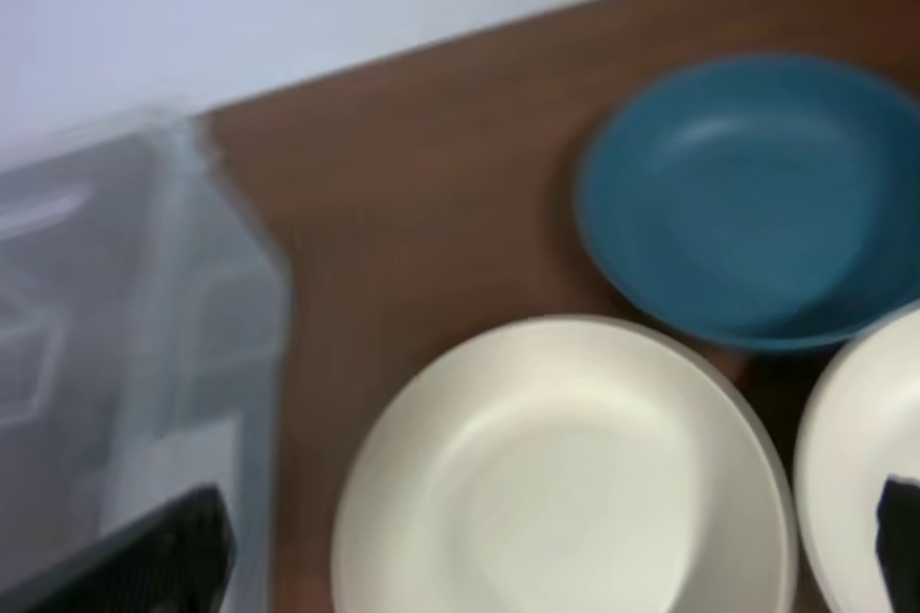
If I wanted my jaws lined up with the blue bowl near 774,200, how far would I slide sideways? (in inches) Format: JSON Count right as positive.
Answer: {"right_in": 5.8}
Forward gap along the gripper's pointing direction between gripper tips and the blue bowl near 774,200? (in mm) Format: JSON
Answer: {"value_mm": 319}
